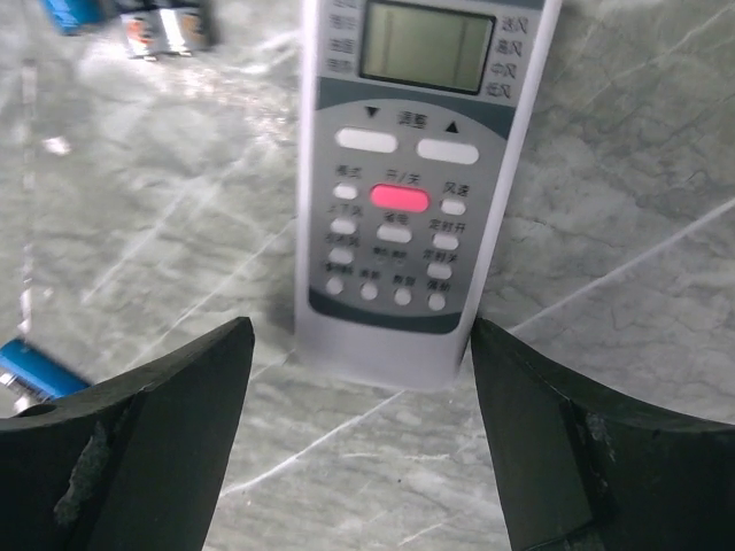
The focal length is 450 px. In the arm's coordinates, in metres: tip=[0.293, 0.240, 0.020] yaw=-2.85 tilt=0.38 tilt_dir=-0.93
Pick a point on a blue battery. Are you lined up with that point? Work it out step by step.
Blue battery: pixel (49, 379)
Where the gripper would land: (359, 329)
Offset right in the image ≈ -0.129 m
Offset up in the image ≈ -0.036 m
Image right, in the arm's axes = (cos(yaw), sin(yaw)) = (cos(-2.85), sin(-2.85)) = (-0.958, -0.287)
Image up, in the arm's axes = (-sin(yaw), cos(yaw)) = (0.287, -0.958)
Move = offset right * image right + offset up * image up = -0.129 * (-0.958, -0.287) + (-0.036) * (0.287, -0.958) = (0.113, 0.072) m
Target = tip + move = (0.293, 0.240) + (0.113, 0.072) = (0.406, 0.312) m
Length of the move = sqrt(0.113^2 + 0.072^2) = 0.134 m
Lined up (within 0.02 m)? 0.134 >= 0.02, so no
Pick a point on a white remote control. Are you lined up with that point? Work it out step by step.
White remote control: pixel (419, 88)
Where the gripper would land: (359, 329)
Offset right in the image ≈ 0.017 m
Offset up in the image ≈ 0.076 m
Image right, in the arm's axes = (cos(yaw), sin(yaw)) = (cos(-2.85), sin(-2.85)) = (-0.958, -0.287)
Image up, in the arm's axes = (-sin(yaw), cos(yaw)) = (0.287, -0.958)
Move = offset right * image right + offset up * image up = 0.017 * (-0.958, -0.287) + 0.076 * (0.287, -0.958) = (0.006, -0.078) m
Target = tip + move = (0.293, 0.240) + (0.006, -0.078) = (0.299, 0.162) m
Length of the move = sqrt(0.006^2 + (-0.078)^2) = 0.078 m
Lined up (within 0.02 m)? 0.078 >= 0.02, so no
